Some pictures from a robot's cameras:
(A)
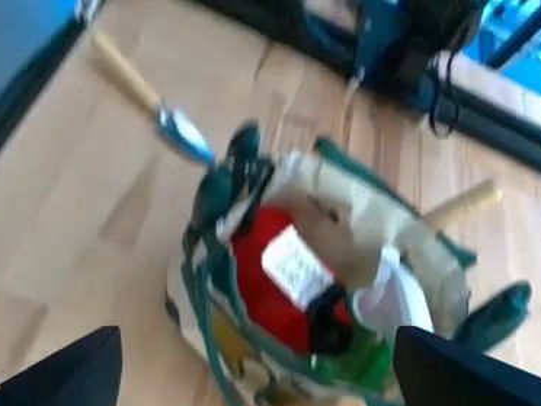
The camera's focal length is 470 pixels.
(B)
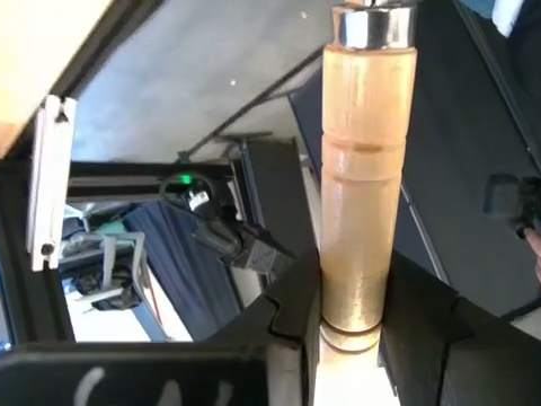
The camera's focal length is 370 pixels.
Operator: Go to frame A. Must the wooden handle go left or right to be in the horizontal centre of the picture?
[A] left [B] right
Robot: B
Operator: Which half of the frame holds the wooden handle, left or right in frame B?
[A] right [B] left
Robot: A
